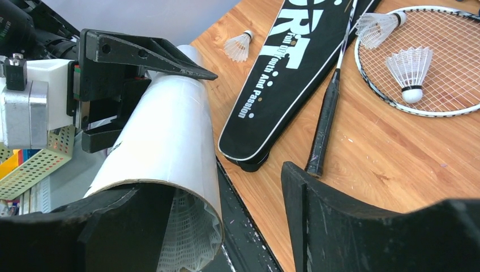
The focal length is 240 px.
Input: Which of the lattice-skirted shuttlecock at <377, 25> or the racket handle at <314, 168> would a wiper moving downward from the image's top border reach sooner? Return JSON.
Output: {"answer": "the lattice-skirted shuttlecock"}
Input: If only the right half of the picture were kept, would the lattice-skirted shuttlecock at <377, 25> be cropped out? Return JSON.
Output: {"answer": "no"}
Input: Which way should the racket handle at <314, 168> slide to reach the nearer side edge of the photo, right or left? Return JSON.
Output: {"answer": "right"}
